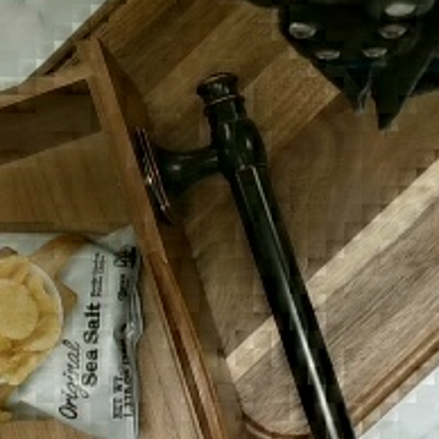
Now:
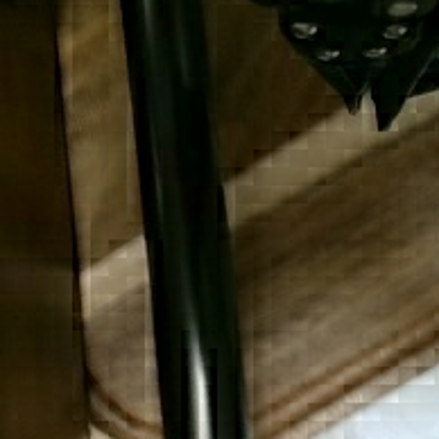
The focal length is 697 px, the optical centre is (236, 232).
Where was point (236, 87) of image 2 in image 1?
[292, 237]
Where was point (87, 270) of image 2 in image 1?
[229, 355]
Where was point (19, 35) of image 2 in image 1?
[182, 241]
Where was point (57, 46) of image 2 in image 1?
[186, 232]
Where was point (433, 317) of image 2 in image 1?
[424, 346]
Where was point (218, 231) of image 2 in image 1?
[318, 333]
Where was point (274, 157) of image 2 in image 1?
[321, 273]
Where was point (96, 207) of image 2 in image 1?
[226, 319]
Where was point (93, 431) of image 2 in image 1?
out of view
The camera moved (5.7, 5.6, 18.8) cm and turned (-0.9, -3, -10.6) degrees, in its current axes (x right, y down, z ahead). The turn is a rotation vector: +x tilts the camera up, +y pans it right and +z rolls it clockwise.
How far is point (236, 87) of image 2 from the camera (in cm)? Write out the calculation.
In image 1: (292, 237)
Lens distortion: small
Without the rotation = (292, 237) rotated by (0.9, 3, 10.6) degrees = (328, 240)
Parallax in y = 240 − 87 = 153 px
Pixels from centre = 240 − 232 = 8 px
Depth = (focal length × move down − pixels from centre × move ahead) / parallax = (697 × 5.6 − 8 × 18.8) / 153 = (3903.2 − 150.4) / 153 = 3752.8 / 153 = 24.5 cm
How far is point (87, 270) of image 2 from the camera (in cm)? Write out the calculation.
In image 1: (229, 355)
Lens distortion: small
Without the rotation = (229, 355) rotated by (0.9, 3, 10.6) degrees = (244, 344)
Parallax in x = 244 − 87 = 157 px
Pixels from centre = 244 − 236 = 8 px
Depth = (focal length × move right − pixels from centre × move ahead) / parallax = (697 × 5.7 − 8 × 18.8) / 157 = (3972.9 − 150.4) / 157 = 3822.5 / 157 = 24.3 cm
